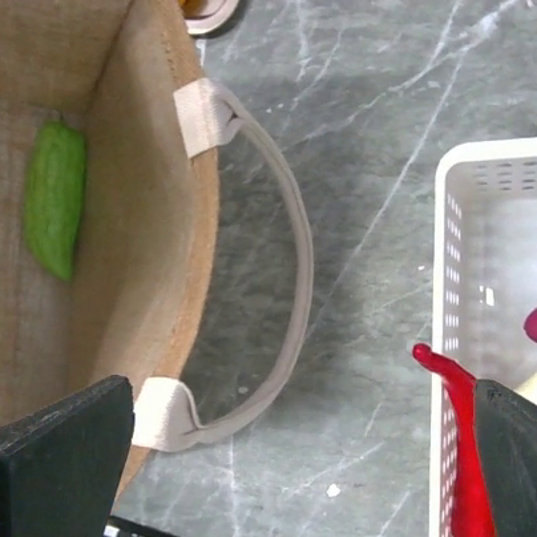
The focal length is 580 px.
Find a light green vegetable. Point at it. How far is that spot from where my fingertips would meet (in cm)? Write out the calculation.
Where the fingertips would meet: at (299, 389), depth ≈ 14.9 cm
Light green vegetable: at (55, 197), depth ≈ 47.5 cm
Ahead = object depth − fingertip depth = 47.5 − 14.9 = 32.6 cm
Right of the fingertips ≈ -21.5 cm
Down from the fingertips ≈ -11.7 cm
Distance = √(ahead² + right² + down²) = √(32.6² + (-21.5)² + (-11.7)²) = 40.8 cm
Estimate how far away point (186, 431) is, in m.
0.325
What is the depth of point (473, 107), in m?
0.419
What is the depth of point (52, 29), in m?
0.384
